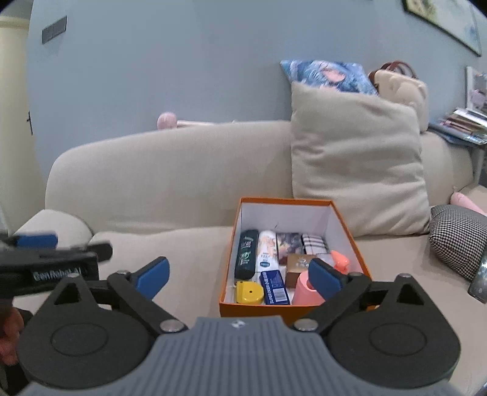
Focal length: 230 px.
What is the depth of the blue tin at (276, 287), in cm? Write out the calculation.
Actual size ≈ 4.3 cm
Endpoints: (263, 291), (285, 286)
Size in pixels = √((285 − 263)² + (291 − 286)²) = 23 px
Distance = focal length × actual size ÷ size in pixels = 230 × 4.3 ÷ 23 = 43.0 cm
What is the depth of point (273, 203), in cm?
51.8
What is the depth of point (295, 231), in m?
0.55
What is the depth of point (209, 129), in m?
0.65
